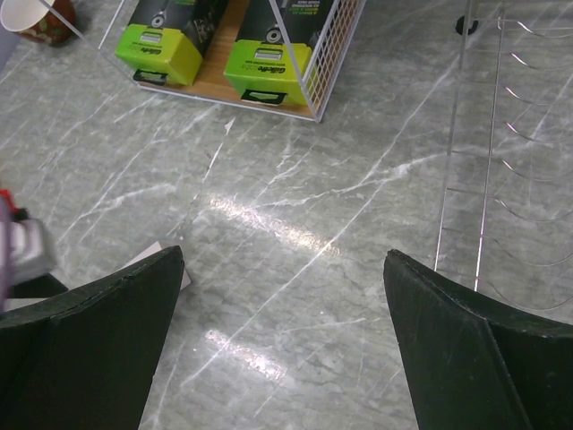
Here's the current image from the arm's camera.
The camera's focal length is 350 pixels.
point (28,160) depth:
56.5 cm
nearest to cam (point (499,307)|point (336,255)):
point (499,307)
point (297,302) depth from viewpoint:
39.1 cm
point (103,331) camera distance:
9.0 cm
